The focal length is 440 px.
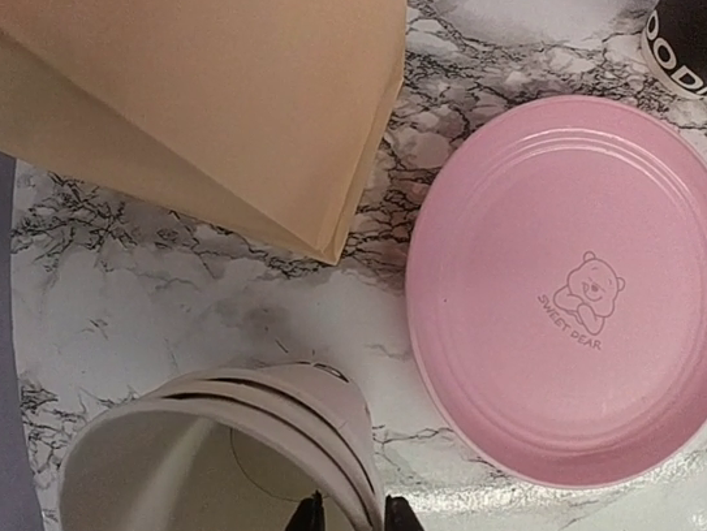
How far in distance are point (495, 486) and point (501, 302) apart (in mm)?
101

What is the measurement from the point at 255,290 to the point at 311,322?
1.37 inches

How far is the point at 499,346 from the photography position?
8.24 inches

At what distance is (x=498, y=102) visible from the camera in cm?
22.6

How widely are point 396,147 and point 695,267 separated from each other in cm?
18.6

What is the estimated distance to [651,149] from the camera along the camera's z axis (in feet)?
0.645

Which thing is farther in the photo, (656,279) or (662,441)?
(656,279)

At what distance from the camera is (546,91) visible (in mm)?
224

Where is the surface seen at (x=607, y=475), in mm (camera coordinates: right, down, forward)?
(131, 106, 181)

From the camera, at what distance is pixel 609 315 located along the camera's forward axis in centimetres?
20.6

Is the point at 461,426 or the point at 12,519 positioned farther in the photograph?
the point at 12,519

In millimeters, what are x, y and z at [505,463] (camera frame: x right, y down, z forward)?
(73, 93, 185)

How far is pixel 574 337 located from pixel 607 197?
7.8 centimetres

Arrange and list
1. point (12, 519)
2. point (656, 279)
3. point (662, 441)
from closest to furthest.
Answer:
point (662, 441) → point (656, 279) → point (12, 519)

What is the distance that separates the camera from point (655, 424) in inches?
7.58

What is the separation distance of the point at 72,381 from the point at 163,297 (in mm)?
94

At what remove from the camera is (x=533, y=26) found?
0.227 metres

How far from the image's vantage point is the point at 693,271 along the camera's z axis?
201 mm

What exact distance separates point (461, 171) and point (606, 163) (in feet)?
0.284

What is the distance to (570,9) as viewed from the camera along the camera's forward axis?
0.226m

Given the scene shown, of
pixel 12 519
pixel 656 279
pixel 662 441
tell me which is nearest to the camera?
pixel 662 441

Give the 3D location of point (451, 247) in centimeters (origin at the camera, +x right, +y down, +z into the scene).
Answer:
(4.7, -0.9, 21.0)

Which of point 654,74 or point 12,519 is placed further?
point 12,519
